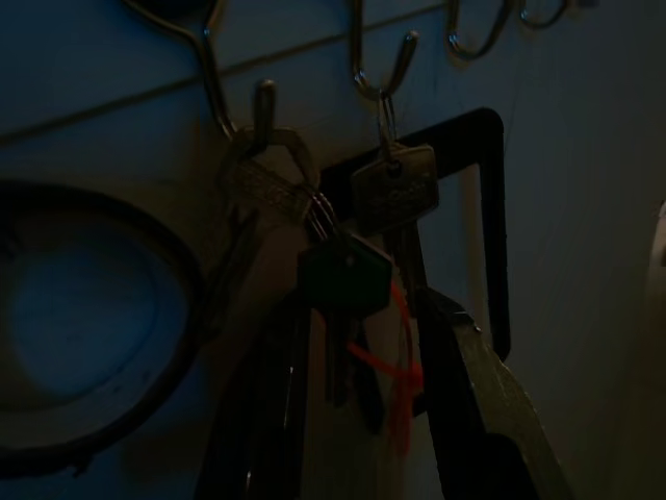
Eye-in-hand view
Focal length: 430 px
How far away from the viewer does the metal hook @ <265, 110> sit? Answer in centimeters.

Roughly 8.4 cm from the viewpoint.

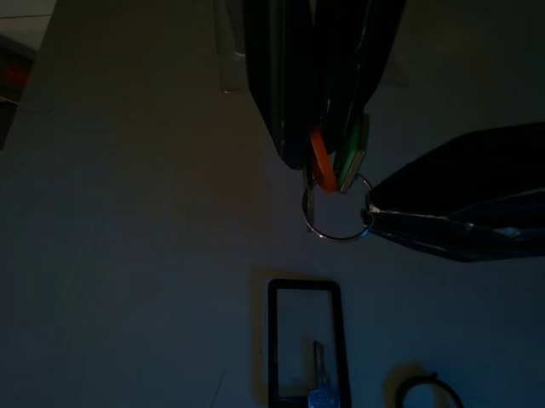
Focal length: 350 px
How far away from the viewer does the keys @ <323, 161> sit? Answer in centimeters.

Roughly 8.6 cm from the viewpoint.

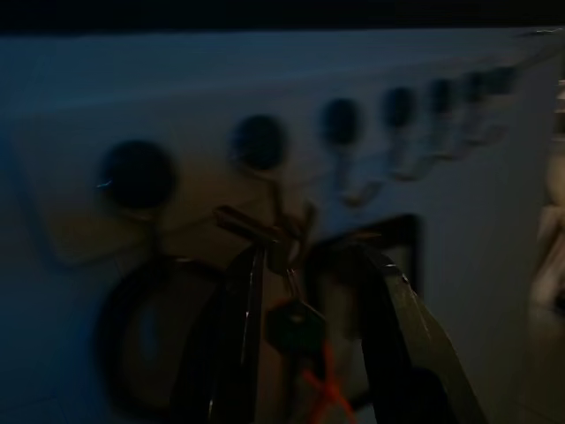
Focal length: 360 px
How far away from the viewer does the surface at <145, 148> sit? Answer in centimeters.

Roughly 9.5 cm from the viewpoint.

